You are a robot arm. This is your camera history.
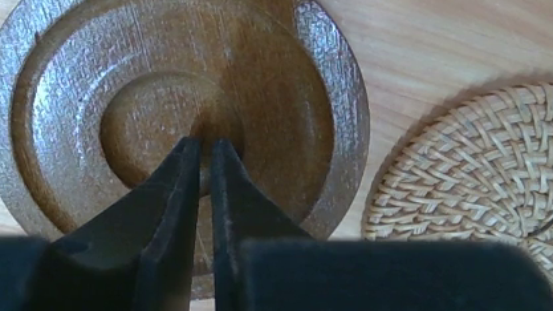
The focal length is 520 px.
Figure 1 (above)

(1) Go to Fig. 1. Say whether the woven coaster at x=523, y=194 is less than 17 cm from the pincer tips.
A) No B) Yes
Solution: B) Yes
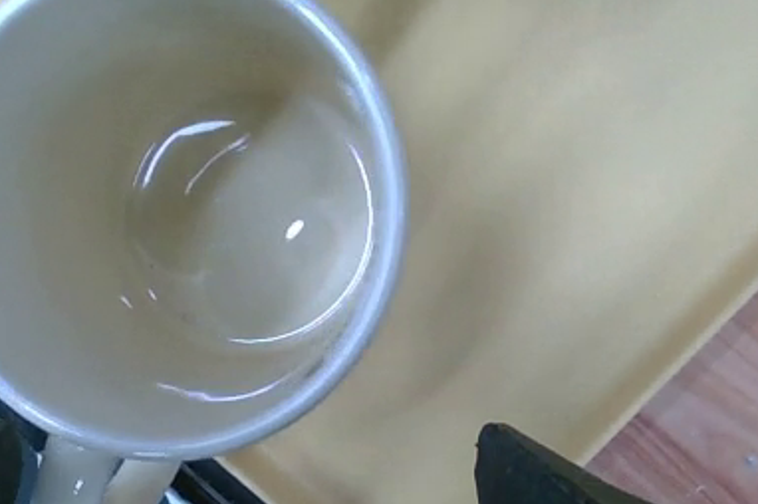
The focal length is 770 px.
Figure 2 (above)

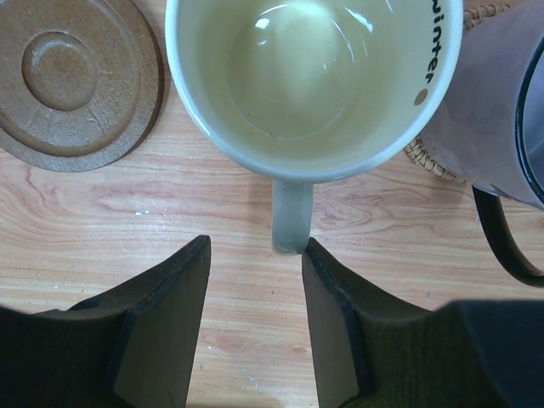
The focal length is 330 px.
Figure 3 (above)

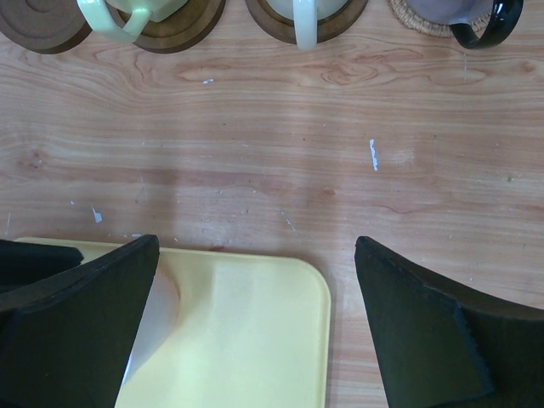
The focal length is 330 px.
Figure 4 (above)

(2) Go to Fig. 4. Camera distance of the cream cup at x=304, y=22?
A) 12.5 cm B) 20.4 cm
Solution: B) 20.4 cm
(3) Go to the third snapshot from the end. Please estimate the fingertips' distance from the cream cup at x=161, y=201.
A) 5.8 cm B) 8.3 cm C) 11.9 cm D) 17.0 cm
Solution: B) 8.3 cm
